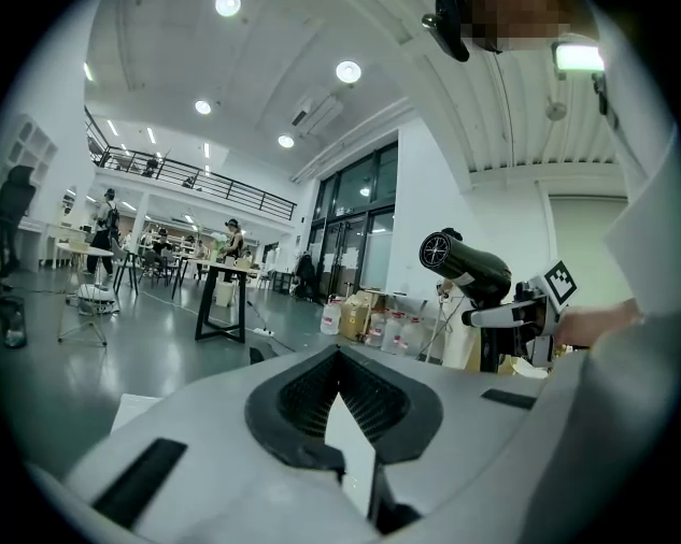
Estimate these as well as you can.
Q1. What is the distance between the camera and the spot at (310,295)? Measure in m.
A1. ~4.821 m.

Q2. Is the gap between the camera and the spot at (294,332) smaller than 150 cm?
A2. No.

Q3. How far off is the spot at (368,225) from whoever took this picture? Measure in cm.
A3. ~365.9 cm.

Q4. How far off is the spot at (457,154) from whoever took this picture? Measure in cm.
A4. ~142.2 cm.

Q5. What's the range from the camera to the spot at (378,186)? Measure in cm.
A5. ~374.8 cm.

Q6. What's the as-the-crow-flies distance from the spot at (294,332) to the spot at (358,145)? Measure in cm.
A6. ~489.0 cm.

